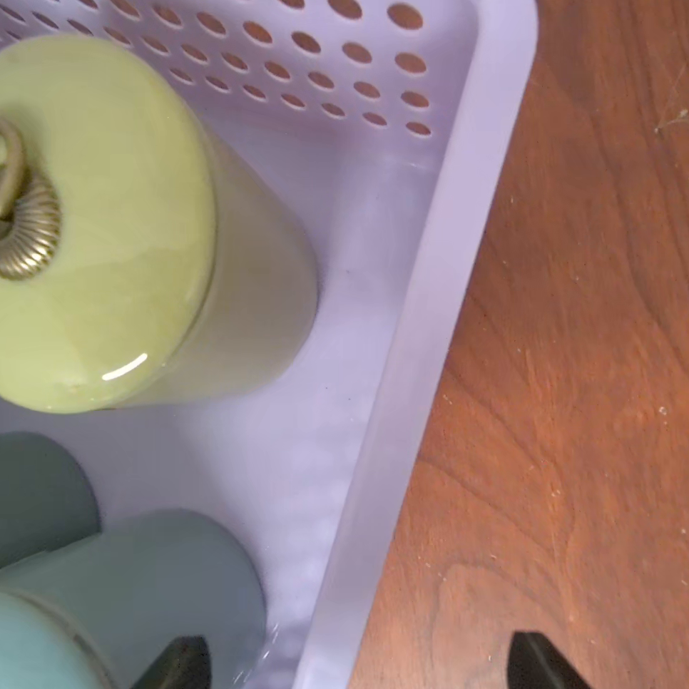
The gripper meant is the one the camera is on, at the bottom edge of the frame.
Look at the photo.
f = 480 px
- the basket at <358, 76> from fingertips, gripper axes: left 0.004 m, up 0.102 m, forward 0.095 m
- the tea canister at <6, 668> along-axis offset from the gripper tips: 0.009 m
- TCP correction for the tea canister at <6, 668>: left 0.083 m, down 0.014 m
